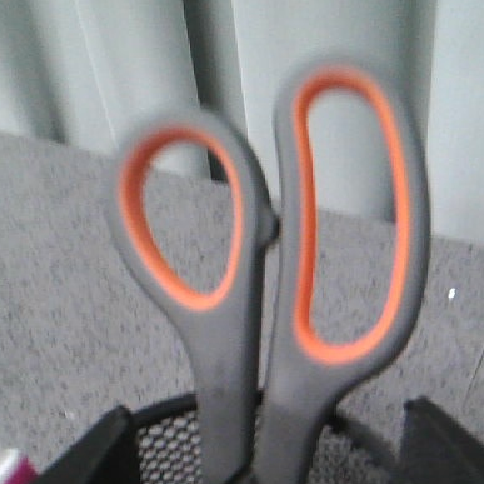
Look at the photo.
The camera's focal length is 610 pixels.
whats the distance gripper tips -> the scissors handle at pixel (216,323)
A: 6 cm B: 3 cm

B: 3 cm

